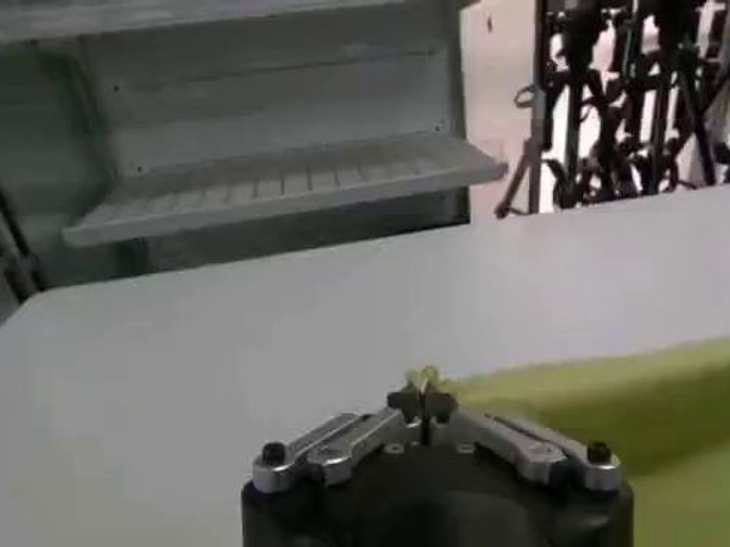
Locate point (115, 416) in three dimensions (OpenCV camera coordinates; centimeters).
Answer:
(-18.1, 10.4, 36.2)

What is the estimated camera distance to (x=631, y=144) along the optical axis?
1184mm

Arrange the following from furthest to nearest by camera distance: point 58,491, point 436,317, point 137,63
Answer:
point 137,63
point 436,317
point 58,491

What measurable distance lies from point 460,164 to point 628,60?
1.301 ft

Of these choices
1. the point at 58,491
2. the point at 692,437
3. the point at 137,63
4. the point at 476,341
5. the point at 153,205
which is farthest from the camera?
the point at 137,63

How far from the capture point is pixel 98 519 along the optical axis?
283 mm

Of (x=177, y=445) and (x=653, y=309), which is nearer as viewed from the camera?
(x=177, y=445)

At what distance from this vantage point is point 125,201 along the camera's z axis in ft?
3.651

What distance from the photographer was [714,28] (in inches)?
52.46

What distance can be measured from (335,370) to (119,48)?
113.3cm

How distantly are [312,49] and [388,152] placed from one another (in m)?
0.315

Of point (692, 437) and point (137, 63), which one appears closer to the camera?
point (692, 437)

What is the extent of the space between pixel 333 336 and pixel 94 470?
0.192m

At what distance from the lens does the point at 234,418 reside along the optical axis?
13.54 inches

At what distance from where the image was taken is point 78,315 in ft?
1.678

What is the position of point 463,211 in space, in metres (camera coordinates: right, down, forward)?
(0.285, -0.178, 1.410)

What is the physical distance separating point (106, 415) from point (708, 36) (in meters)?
1.726

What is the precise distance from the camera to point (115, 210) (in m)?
1.058

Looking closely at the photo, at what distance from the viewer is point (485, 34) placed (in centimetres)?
126.7

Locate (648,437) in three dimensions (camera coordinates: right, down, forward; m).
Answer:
(0.149, 0.086, 0.247)

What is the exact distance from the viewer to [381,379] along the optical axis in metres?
0.361

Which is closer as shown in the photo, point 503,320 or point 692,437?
point 692,437

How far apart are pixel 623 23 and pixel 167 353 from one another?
3.476ft
